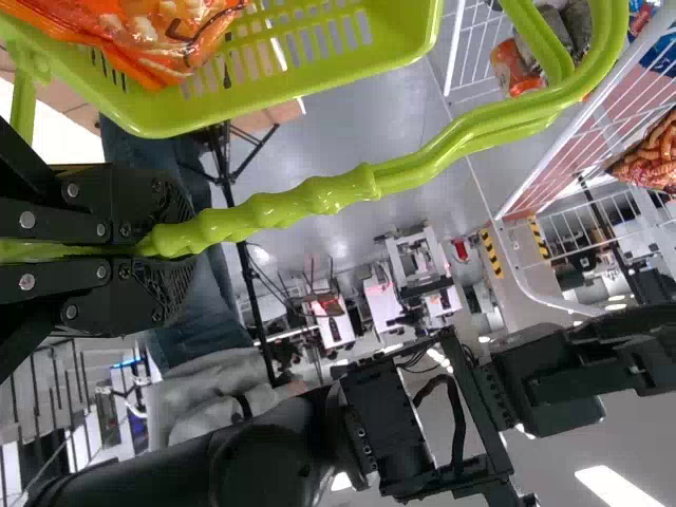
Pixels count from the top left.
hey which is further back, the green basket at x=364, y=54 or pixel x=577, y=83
The farther one is the green basket at x=364, y=54.
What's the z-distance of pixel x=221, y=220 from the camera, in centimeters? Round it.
It's roughly 15 cm from the lens.
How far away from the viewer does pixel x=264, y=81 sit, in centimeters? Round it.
Its depth is about 31 cm.
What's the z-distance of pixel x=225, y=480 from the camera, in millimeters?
Depth: 253 mm.
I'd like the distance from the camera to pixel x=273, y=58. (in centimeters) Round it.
About 30 cm.
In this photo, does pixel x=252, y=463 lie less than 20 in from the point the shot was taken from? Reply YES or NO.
YES
